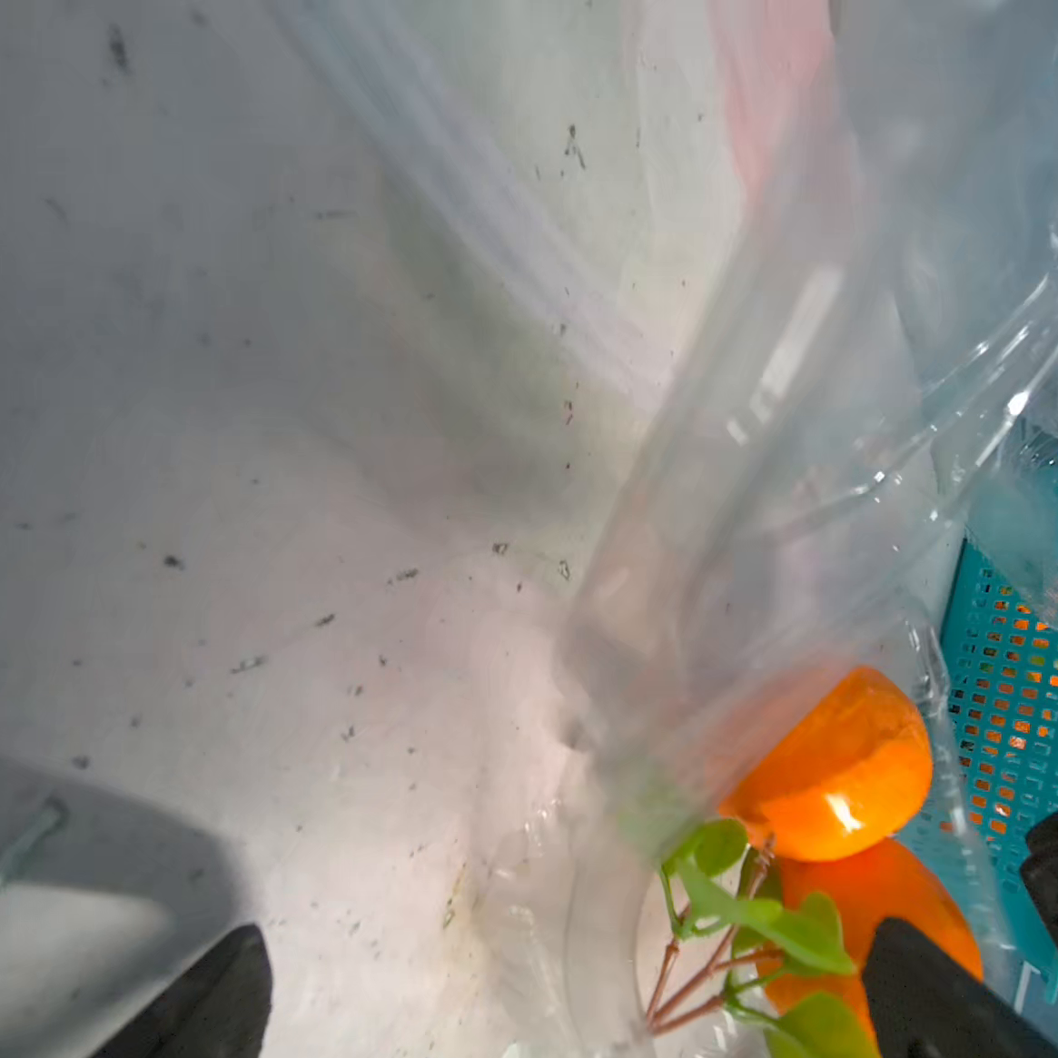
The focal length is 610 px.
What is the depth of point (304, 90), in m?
0.088
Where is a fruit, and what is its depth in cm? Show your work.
Location: (834, 792)
Edges: (774, 851), (916, 708)
Size in pixels = √((916 − 774)² + (851 − 708)²) = 202 px
Physical size ≈ 5.5 cm
Depth = focal length × physical size / size in pixels = 610 × 5.5 / 202 = 16.6 cm
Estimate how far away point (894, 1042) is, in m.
0.085
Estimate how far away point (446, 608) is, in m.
0.121
